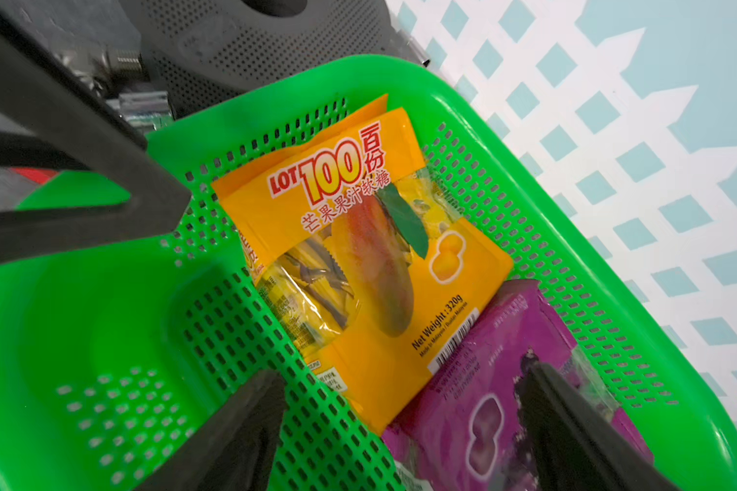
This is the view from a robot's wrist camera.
The forward offset of the purple pack at x=456, y=443 from the gripper's fingertips along the tool axis is 2 inches.
In the pointing direction, the distance still to close between the jaws and the orange candy pack at x=378, y=276 is 4 inches.
Along the gripper's pointing direction, the green basket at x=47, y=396 lies ahead of the fingertips by 1 inch.
To bring the jaws onto the purple pack at x=456, y=443 vertically in the wrist view, the gripper should travel 4 inches down.
